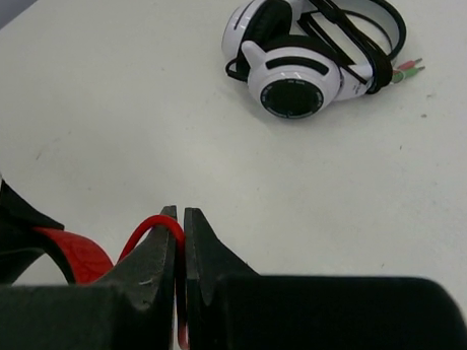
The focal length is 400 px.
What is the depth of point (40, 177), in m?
0.524
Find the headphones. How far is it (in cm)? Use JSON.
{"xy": [293, 73], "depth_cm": 39.9}
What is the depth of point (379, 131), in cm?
44.3
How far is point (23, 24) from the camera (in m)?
0.653
